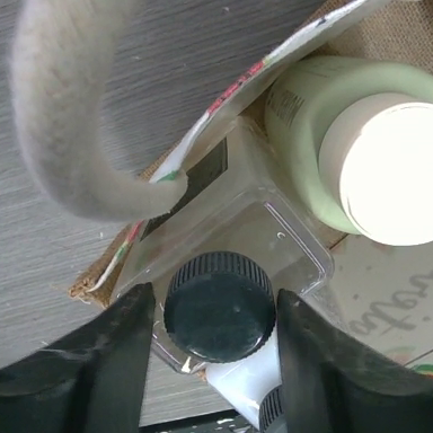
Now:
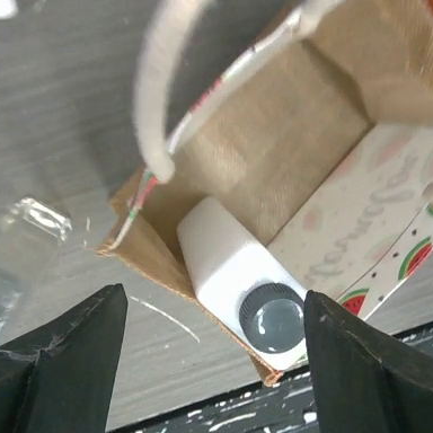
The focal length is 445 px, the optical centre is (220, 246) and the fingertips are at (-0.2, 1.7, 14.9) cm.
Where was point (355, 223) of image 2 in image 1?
out of view
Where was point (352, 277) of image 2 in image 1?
[426, 342]
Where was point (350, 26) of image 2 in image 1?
out of view
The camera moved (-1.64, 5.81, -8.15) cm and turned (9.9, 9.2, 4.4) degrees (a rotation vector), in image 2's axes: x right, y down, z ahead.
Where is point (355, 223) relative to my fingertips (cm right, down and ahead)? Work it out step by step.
Match in image 1: out of view, so can't triangulate
Estimated depth: about 32.9 cm
Right of the camera = (x - centre x) * depth / focal length = (355 - 220) * 32.9 / 445 = 10.0 cm
Down from the camera = (y - centre y) * depth / focal length = (223 - 246) * 32.9 / 445 = -1.7 cm
Offset = (right, down, depth) - fingertips = (10.0, -1.7, 32.9) - (-0.2, 1.7, 14.9) = (10.2, -3.4, 18.0) cm
If I closed now, would that point be between the fingertips? no
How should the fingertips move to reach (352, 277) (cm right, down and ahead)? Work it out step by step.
Match in image 1: (426, 342)
Lens distortion: small
Corrected for the turn = (426, 342) rotated by (-9.9, -9.2, -4.4) degrees = (362, 404)
Shift in y = 404 - 277 = 127 px
Pixels from centre = 404 - 246 = 158 px
Depth = (focal length * move down - pixels from centre * move ahead) / shift = (445 * 5.81 - 158 * (-8.15)) / 127 = (2585.45 - (-1287.7)) / 127 = 3873.15 / 127 = 30.5 cm
Right of the camera = (x - centre x) * depth / focal length = (352 - 220) * 30.5 / 445 = 9.0 cm
Down from the camera = (y - centre y) * depth / focal length = (277 - 246) * 30.5 / 445 = 2.1 cm
Offset = (right, down, depth) - fingertips = (9.0, 2.1, 30.5) - (-0.2, 1.7, 14.9) = (9.2, 0.4, 15.6) cm
If I closed now, would that point be between the fingertips? no
